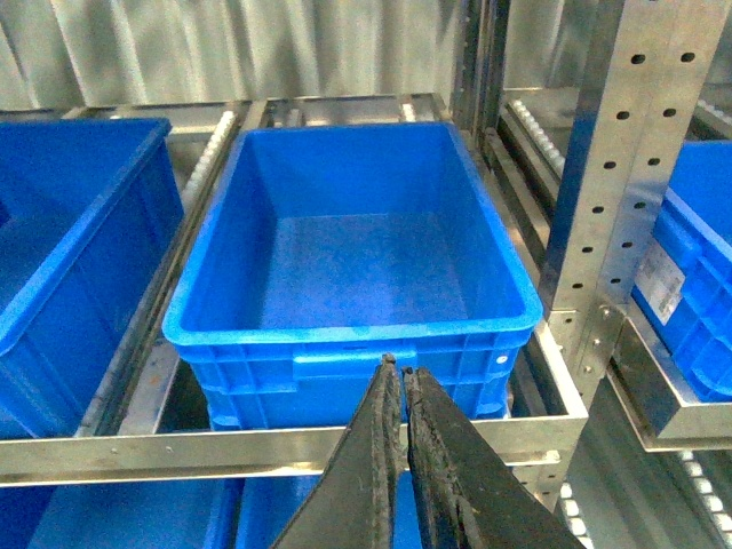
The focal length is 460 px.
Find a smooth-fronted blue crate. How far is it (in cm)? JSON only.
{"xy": [351, 245], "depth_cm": 74.1}
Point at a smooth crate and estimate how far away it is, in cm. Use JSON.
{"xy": [684, 297], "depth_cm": 47.1}
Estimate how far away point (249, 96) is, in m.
1.237
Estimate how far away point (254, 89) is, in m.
1.229
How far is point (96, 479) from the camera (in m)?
0.459
